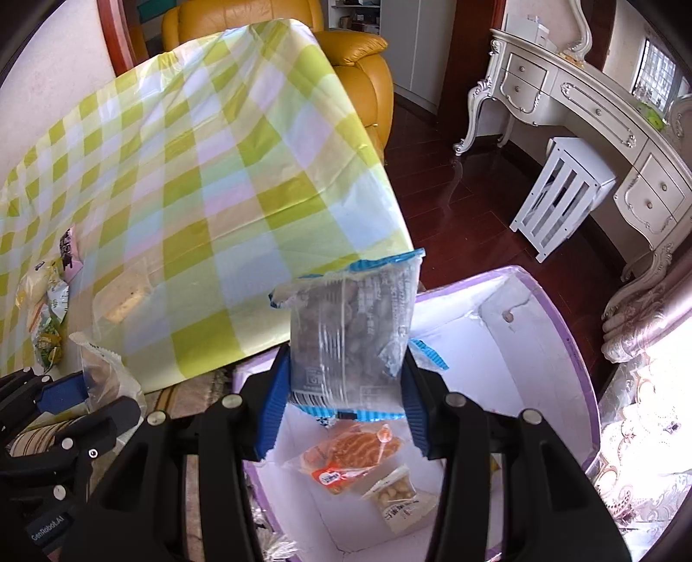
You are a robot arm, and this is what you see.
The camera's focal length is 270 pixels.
Does this frame include the yellow armchair? True or false? True
Depth reading at the orange packet? (in centimetres) Leave out the unit. 21.9
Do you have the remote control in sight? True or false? False
How far apart are the white stool seen at [561, 193] and the point at [164, 327] in real space, point to point? (in centimetres) Leave out the unit. 120.3
For this image, determine the depth of the point at [568, 296]. (in centimetres) Leave out the unit. 85.4
Any small nut packet in view? True or false? True
From where this photo was taken, how far away is the point at [477, 256]? (in centimetres) Leave out the unit. 96.0
